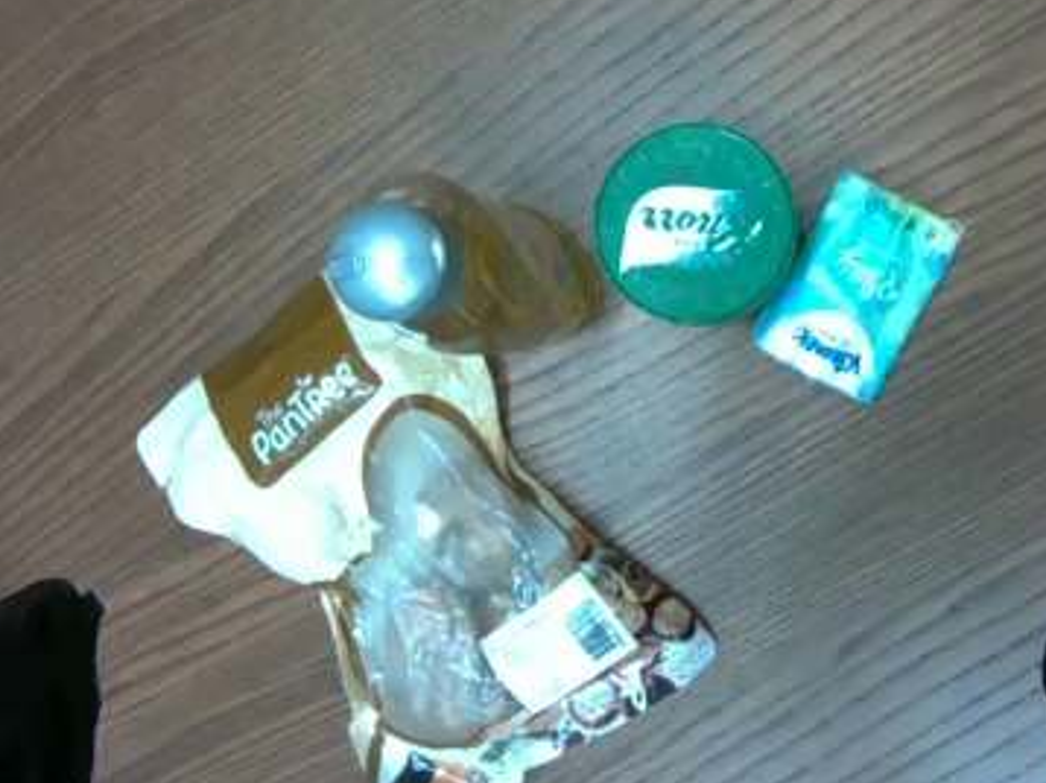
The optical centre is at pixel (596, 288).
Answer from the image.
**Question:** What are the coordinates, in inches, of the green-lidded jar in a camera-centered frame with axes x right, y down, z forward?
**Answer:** (1.3, -0.8, 11.8)

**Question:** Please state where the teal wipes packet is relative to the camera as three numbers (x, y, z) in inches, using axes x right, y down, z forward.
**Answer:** (3.5, 0.5, 13.8)

